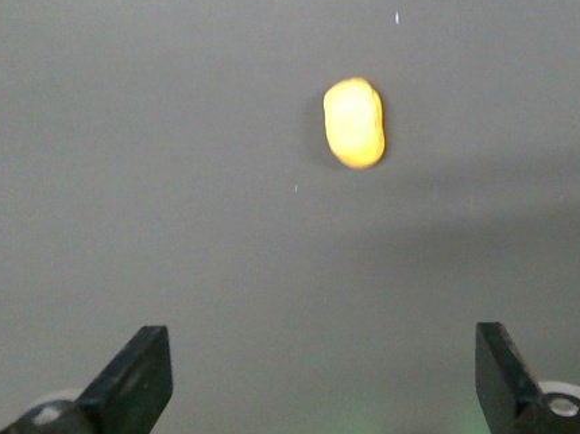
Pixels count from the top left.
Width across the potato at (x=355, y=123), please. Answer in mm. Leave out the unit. 64
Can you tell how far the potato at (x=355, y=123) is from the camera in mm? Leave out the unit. 545
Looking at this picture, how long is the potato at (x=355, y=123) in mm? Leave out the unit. 96
